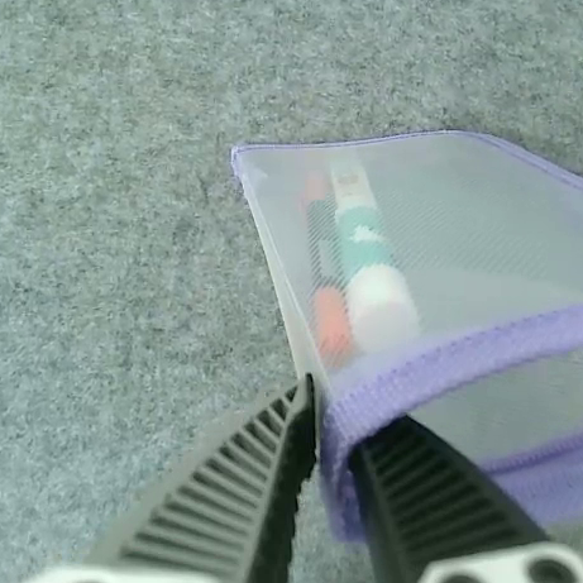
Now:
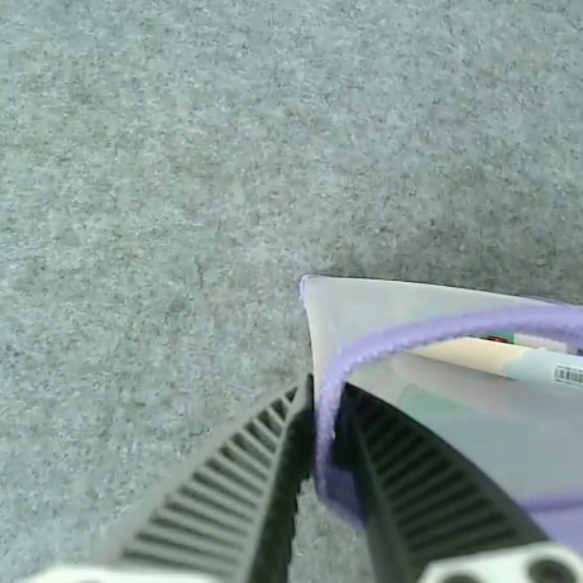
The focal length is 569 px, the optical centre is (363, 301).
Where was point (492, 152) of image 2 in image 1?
[502, 28]
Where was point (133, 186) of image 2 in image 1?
[123, 106]
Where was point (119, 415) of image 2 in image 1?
[138, 342]
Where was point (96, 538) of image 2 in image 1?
[129, 469]
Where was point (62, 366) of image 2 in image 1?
[74, 298]
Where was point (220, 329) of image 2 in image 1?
[231, 245]
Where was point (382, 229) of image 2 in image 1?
[391, 123]
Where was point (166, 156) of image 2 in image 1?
[153, 70]
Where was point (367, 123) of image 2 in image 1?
[363, 12]
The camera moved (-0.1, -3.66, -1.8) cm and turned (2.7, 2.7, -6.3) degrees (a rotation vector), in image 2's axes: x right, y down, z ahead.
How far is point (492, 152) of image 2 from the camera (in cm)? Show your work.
Match in image 1: (502, 28)
Lens distortion: small
Without the rotation = (502, 28) rotated by (-2.7, -2.7, 6.3) degrees = (498, 78)
Parallax in y = 78 - 152 = -74 px
Pixels from centre = 78 - 301 = -223 px
Depth = (focal length * move down - pixels from centre * move ahead) / parallax = (569 * (-3.66) - (-223) * (-1.8)) / (-74) = (-2082.54 - 401.4) / (-74) = -2483.94 / (-74) = 33.6 cm
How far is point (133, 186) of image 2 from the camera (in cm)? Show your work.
Match in image 1: (123, 106)
Lens distortion: small
Without the rotation = (123, 106) rotated by (-2.7, -2.7, 6.3) degrees = (117, 105)
Parallax in y = 105 - 186 = -81 px
Pixels from centre = 105 - 301 = -196 px
Depth = (focal length * move down - pixels from centre * move ahead) / parallax = (569 * (-3.66) - (-196) * (-1.8)) / (-81) = (-2082.54 - 352.8) / (-81) = -2435.34 / (-81) = 30.1 cm
